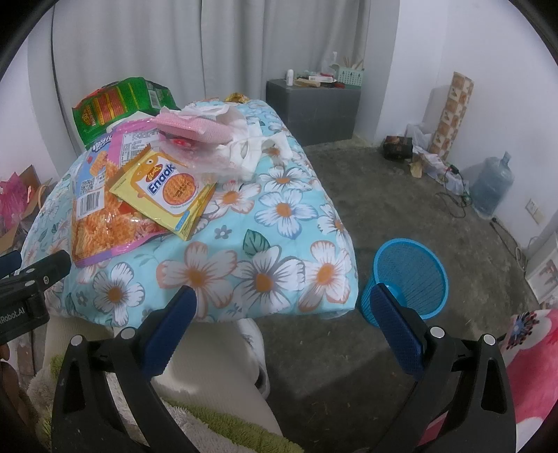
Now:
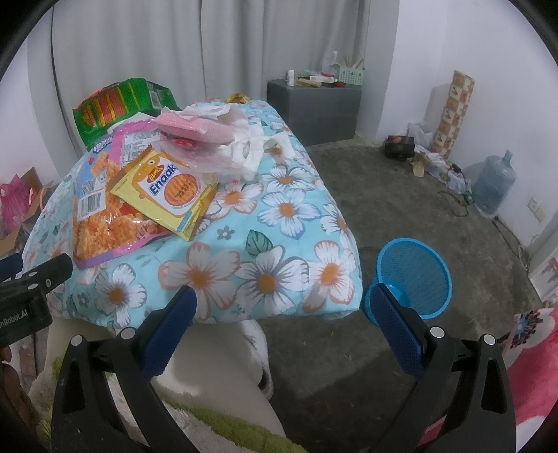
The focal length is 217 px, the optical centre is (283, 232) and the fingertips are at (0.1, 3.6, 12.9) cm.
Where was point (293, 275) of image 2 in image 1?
[289, 274]
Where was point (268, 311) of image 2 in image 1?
[264, 310]
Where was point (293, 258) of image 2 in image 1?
[290, 258]
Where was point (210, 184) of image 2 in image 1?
[208, 184]
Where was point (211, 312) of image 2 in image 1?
[209, 311]
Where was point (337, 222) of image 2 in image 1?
[333, 223]
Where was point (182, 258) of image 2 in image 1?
[180, 258]
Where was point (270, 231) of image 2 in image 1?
[267, 231]
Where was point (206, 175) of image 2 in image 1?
[205, 175]
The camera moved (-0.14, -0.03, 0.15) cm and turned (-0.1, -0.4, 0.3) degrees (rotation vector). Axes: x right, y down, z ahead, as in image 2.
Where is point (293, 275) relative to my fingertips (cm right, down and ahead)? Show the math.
In image 1: (289, 274)
Lens distortion: small
Without the rotation = (289, 274) rotated by (0.1, 0.4, -0.3) degrees = (291, 274)
Shift in x = 291 − 293 = -2 px, too small to triangulate
Depth ≈ 16.7 cm
Right of the camera = (x − centre x) × depth ÷ focal length = (293 − 283) × 16.7 ÷ 217 = 0.8 cm
Down from the camera = (y − centre y) × depth ÷ focal length = (275 − 232) × 16.7 ÷ 217 = 3.3 cm
Offset = (right, down, depth) − fingertips = (0.8, 3.3, 16.7) − (0.1, 3.6, 12.9) = (0.7, -0.3, 3.8) cm
Is that point where the fingertips would close? no
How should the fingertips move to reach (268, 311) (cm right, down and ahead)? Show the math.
In image 1: (264, 310)
Lens distortion: small
Without the rotation = (264, 310) rotated by (0.1, 0.4, -0.3) degrees = (266, 310)
Shift in x = 266 − 268 = -2 px, too small to triangulate
Depth ≈ 14.8 cm
Right of the camera ≈ -1.1 cm
Down from the camera ≈ 5.7 cm
Offset = (right, down, depth) − fingertips = (-1.1, 5.7, 14.8) − (0.1, 3.6, 12.9) = (-1.2, 2.1, 1.9) cm
Is that point where the fingertips would close? no
